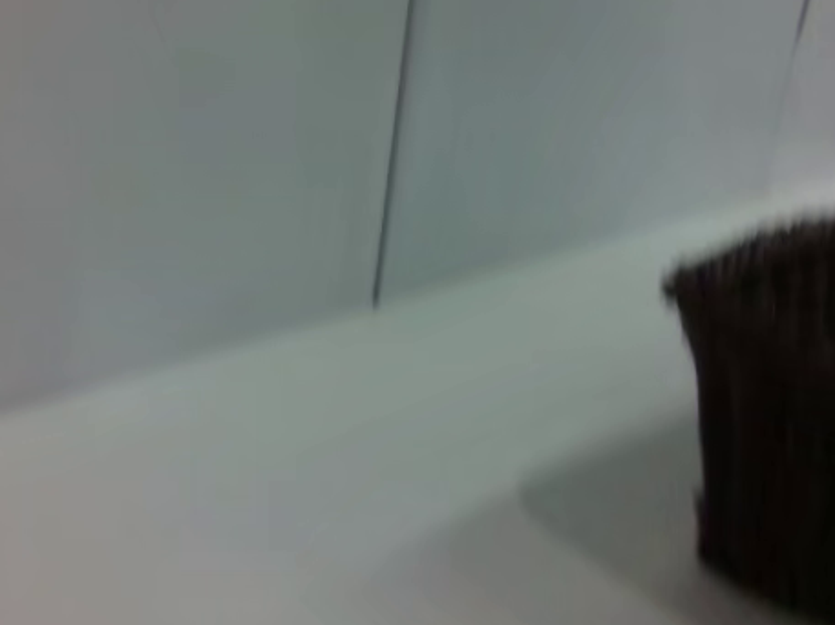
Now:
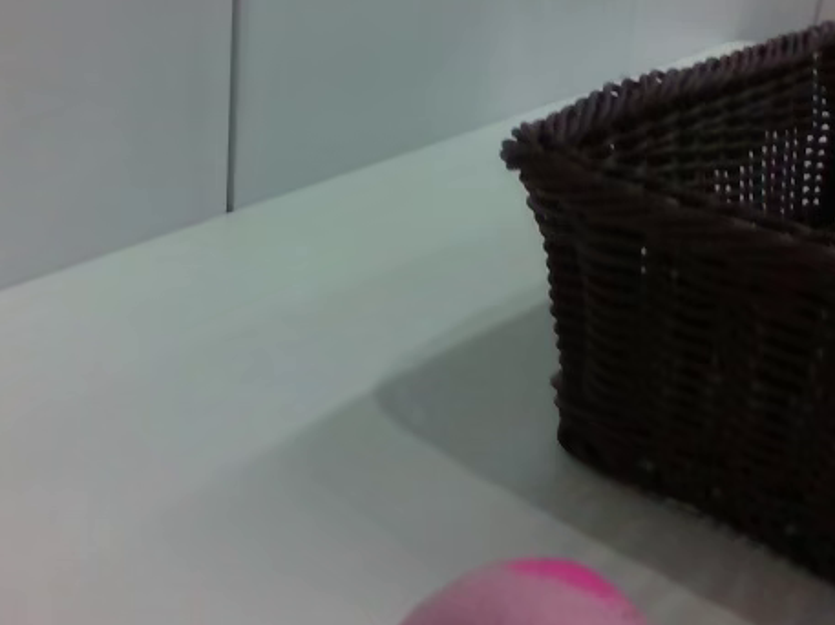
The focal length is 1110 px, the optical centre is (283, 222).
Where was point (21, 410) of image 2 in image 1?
[189, 475]
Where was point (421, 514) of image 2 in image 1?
[561, 610]
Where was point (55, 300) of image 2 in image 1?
[217, 376]
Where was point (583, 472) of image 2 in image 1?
[719, 586]
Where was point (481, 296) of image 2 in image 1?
[618, 406]
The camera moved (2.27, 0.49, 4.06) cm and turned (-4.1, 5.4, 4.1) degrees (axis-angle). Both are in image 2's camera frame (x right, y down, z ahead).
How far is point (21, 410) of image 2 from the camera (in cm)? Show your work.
Match in image 1: (189, 475)
Lens distortion: small
With the camera's turn undone = (189, 475) rotated by (4.1, -5.4, -4.1) degrees = (100, 405)
Disparity in x = 100 - 21 = 79 px
Pixels from centre = 100 - 283 = -183 px
Depth = (focal length * move right - pixels from centre * move ahead) / disparity = (1110 * 2.27 - (-183) * 4.06) / 79 = (2519.7 - (-742.98)) / 79 = 3262.68 / 79 = 41.3 cm
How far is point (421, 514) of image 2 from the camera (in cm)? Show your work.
Match in image 1: (561, 610)
Lens distortion: small
With the camera's turn undone = (561, 610) rotated by (4.1, -5.4, -4.1) degrees = (470, 500)
Disparity in x = 470 - 421 = 49 px
Pixels from centre = 470 - 283 = 187 px
Depth = (focal length * move right - pixels from centre * move ahead) / disparity = (1110 * 2.27 - 187 * 4.06) / 49 = (2519.7 - 759.22) / 49 = 1760.48 / 49 = 35.9 cm
